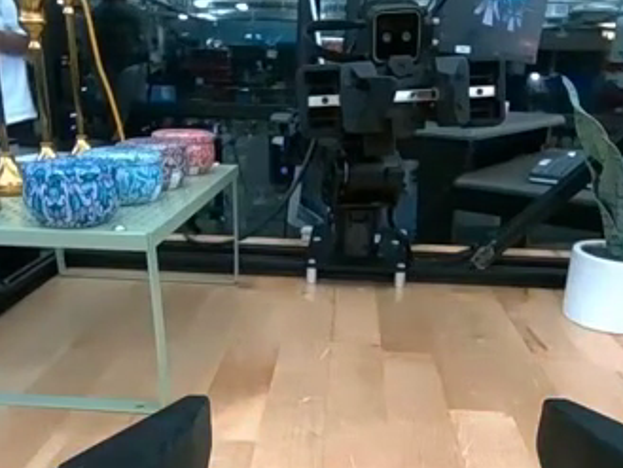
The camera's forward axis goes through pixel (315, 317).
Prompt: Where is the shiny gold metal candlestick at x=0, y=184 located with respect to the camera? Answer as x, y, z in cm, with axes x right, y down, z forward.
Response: (-26.0, -10.9, 50.2)

